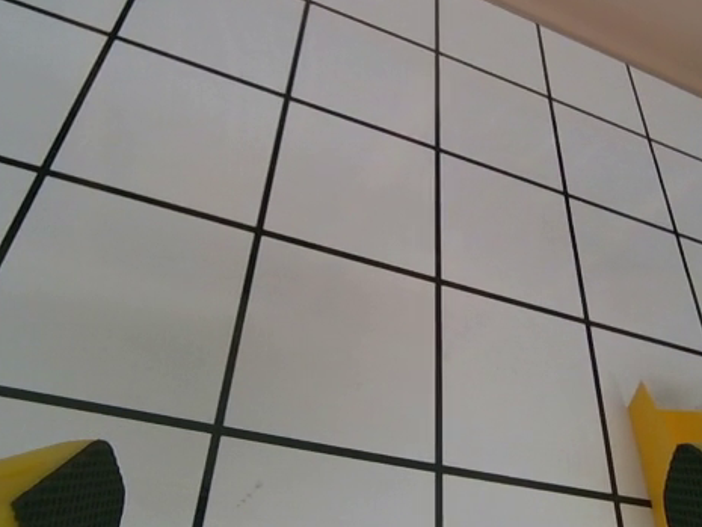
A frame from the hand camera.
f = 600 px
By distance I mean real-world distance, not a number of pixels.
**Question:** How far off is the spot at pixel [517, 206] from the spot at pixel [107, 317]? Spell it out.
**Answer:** Twenty-five centimetres

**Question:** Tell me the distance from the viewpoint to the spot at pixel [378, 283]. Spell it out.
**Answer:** Thirty-one centimetres

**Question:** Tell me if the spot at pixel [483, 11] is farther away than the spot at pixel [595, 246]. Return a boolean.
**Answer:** True

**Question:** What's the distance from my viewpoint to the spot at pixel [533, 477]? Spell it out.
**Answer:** Twenty-eight centimetres

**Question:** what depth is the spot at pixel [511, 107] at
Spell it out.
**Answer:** Forty-three centimetres

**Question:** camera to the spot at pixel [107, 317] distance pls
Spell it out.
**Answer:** Twenty-five centimetres

